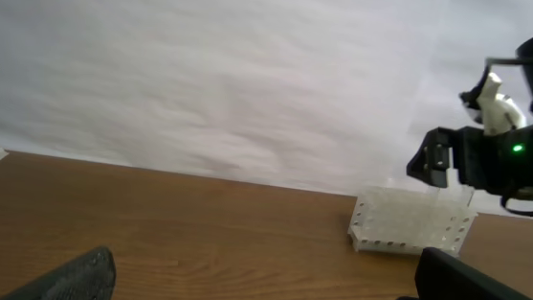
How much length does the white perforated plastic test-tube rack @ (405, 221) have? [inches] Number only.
7.5
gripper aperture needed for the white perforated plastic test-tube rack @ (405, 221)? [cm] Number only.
10.3
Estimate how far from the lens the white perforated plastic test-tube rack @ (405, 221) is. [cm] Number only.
49.5
